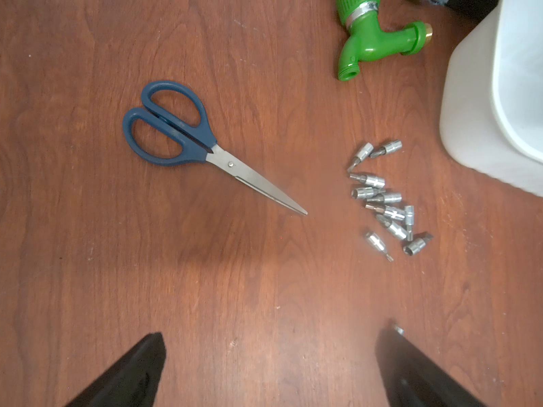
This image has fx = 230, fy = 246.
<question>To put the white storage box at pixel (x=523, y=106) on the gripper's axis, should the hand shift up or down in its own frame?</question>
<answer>Shift up.</answer>
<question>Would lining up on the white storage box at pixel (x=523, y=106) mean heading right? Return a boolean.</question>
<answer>True</answer>
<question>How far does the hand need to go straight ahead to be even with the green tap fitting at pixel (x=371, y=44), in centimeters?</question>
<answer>About 19.7 centimeters along the axis.</answer>
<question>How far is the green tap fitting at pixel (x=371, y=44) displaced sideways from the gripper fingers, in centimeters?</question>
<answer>About 9.3 centimeters right, I think.</answer>
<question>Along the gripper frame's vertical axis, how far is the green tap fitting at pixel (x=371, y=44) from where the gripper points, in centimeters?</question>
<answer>Move 12.1 centimeters up.</answer>
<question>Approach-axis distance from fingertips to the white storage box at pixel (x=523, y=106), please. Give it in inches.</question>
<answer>The white storage box at pixel (x=523, y=106): 9.0 inches.</answer>
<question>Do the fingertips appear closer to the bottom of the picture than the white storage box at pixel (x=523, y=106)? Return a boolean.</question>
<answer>True.</answer>
